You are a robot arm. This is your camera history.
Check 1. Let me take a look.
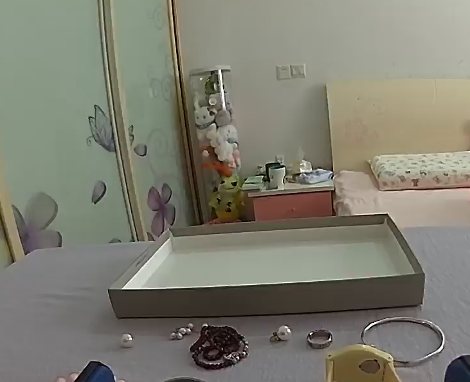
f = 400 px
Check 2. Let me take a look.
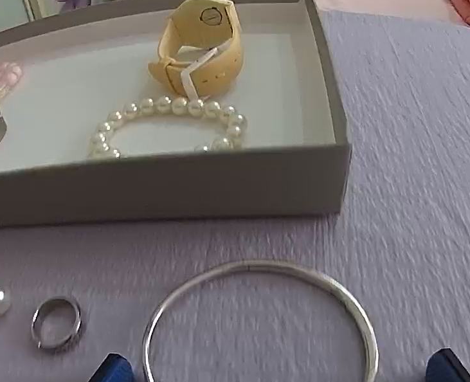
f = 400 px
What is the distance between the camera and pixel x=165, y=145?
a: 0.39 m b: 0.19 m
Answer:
b: 0.19 m
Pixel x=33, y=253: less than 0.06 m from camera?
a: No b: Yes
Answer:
a: No
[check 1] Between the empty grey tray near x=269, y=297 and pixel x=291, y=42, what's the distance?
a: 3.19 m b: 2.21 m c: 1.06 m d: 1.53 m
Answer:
b: 2.21 m
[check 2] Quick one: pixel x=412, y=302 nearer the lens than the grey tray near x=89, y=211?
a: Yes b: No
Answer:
a: Yes
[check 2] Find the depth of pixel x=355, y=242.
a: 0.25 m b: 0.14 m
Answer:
b: 0.14 m
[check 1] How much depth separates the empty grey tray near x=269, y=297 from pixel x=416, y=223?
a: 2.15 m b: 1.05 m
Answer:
b: 1.05 m
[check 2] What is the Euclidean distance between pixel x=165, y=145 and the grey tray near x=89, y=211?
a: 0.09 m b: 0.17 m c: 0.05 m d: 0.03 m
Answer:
c: 0.05 m
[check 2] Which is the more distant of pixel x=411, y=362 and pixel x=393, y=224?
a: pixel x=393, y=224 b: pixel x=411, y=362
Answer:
a: pixel x=393, y=224
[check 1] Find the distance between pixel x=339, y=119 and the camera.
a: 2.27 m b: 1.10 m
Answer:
a: 2.27 m
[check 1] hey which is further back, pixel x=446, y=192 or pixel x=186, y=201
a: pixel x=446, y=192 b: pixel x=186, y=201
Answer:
b: pixel x=186, y=201
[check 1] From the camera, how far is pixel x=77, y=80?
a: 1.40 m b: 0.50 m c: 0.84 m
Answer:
a: 1.40 m
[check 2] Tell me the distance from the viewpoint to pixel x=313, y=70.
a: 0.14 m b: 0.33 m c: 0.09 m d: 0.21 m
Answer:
d: 0.21 m
